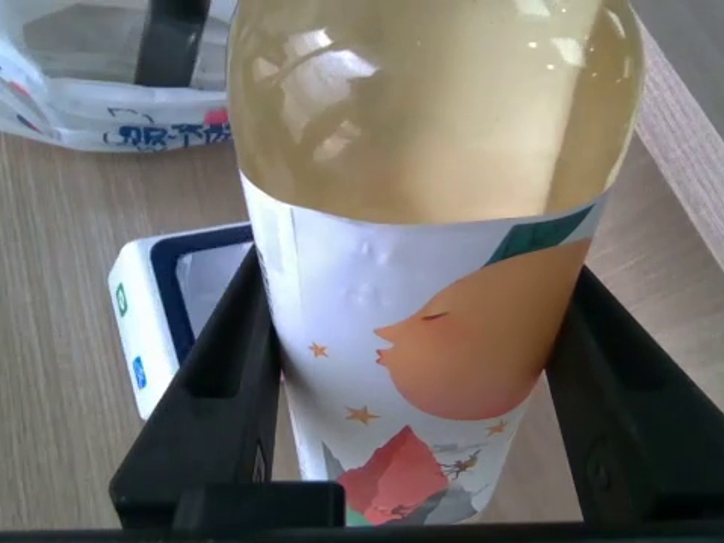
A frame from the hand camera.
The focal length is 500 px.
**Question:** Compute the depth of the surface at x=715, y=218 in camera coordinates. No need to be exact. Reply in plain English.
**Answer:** The surface at x=715, y=218 sits about 19 cm away.

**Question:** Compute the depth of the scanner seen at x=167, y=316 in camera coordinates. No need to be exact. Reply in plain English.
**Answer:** The scanner seen at x=167, y=316 sits about 27 cm away.

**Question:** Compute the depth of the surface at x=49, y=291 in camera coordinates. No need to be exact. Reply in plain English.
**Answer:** The surface at x=49, y=291 sits about 30 cm away.

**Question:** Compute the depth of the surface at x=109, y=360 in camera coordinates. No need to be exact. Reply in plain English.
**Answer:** The surface at x=109, y=360 sits about 30 cm away.

